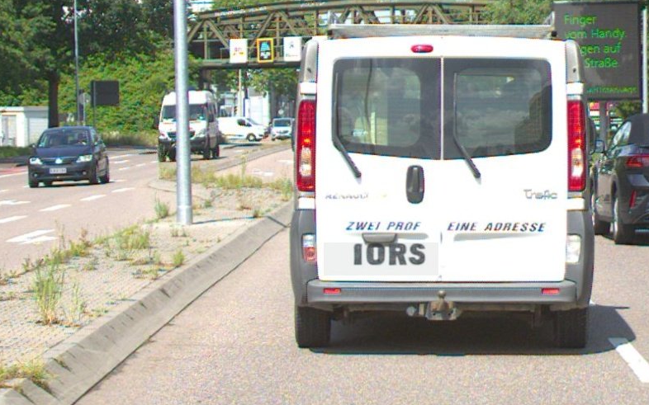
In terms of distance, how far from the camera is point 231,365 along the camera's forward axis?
54.2ft

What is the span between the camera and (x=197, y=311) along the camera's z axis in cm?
2035

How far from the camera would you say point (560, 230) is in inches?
650

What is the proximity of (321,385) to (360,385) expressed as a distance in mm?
237

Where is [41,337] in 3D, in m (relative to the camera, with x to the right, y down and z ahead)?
(-1.65, 0.78, 16.62)

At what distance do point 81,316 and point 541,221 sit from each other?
3019mm

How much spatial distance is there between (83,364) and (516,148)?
4.69 m

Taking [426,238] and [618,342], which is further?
[618,342]

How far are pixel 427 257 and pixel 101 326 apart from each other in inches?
82.2

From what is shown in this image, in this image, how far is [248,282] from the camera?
2417 cm

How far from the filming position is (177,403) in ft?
47.7

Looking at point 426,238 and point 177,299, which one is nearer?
point 426,238

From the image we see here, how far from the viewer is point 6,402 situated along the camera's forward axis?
13.1 m

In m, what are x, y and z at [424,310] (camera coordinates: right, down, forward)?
(0.58, 0.63, 16.54)

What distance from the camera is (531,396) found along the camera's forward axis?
14.9m

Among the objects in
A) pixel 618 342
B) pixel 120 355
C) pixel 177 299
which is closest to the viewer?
pixel 120 355

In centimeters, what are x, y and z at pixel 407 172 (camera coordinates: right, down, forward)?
(49, -17, 1656)

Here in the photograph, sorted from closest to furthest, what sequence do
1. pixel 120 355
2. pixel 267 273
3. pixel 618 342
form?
pixel 120 355, pixel 618 342, pixel 267 273

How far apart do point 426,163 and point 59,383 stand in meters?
3.34

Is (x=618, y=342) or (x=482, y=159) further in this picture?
(x=618, y=342)

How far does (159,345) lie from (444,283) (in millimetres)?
2031

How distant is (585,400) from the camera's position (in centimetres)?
1468

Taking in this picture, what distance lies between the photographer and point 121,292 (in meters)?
20.5
